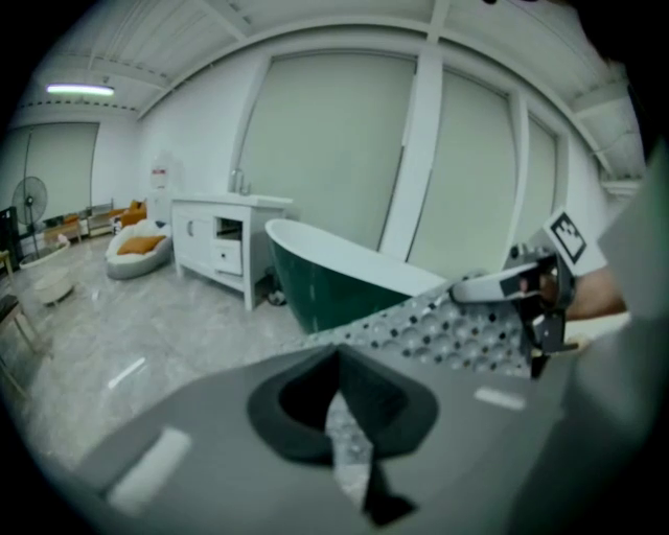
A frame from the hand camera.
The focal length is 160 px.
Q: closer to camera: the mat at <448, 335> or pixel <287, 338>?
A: Looks like the mat at <448, 335>.
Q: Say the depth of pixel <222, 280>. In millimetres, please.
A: I'd say 1043 mm.
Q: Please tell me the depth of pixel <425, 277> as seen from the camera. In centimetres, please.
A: 112.7 cm.
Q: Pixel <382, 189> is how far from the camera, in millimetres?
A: That's 1195 mm.
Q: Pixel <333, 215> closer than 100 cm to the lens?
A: No
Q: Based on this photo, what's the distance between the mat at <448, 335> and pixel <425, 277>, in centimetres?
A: 113.9 cm or so.
